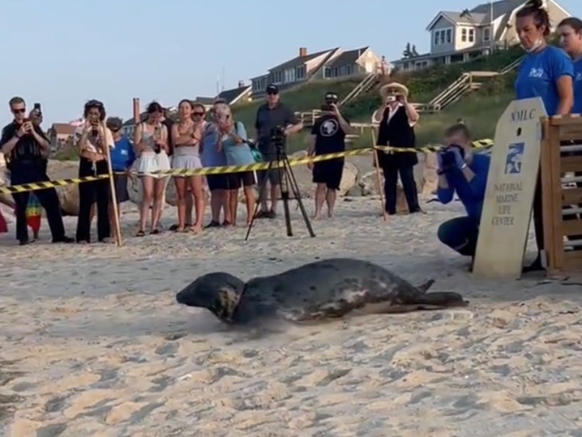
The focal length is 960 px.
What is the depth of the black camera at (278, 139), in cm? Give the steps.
Edges: (278, 125), (279, 149)
Physical size ≈ 29.5 cm
Size in the image = √((279 - 278)² + (149 - 125)²) = 24 px
Depth = focal length · physical size / size in the image = 960 · 29.5 / 24 = 1180.0 cm
